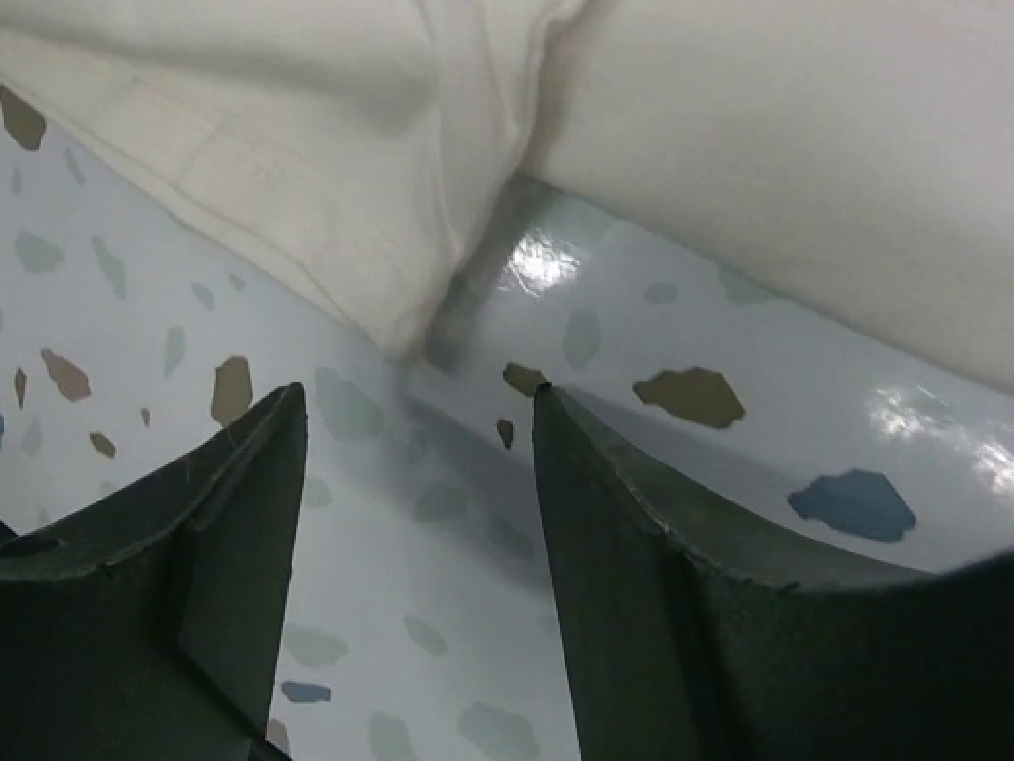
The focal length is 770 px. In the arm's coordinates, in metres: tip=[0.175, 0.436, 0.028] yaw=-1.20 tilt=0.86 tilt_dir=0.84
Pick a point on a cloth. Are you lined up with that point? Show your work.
Cloth: pixel (289, 30)
Spot straight below the gripper: (452, 393)
Gap right in the image ≈ -0.019 m
Gap up in the image ≈ 0.071 m
Image right, in the arm's axes = (cos(yaw), sin(yaw)) = (cos(-1.20), sin(-1.20)) = (0.362, -0.932)
Image up, in the arm's axes = (-sin(yaw), cos(yaw)) = (0.932, 0.362)
Move = gap right × image right + gap up × image up = -0.019 × (0.362, -0.932) + 0.071 × (0.932, 0.362) = (0.059, 0.043) m
Target = tip + move = (0.175, 0.436) + (0.059, 0.043) = (0.234, 0.479) m
Distance to move = √(0.059² + 0.043²) = 0.073 m
Lined up (within 0.02 m)? 0.073 ≥ 0.02, so no
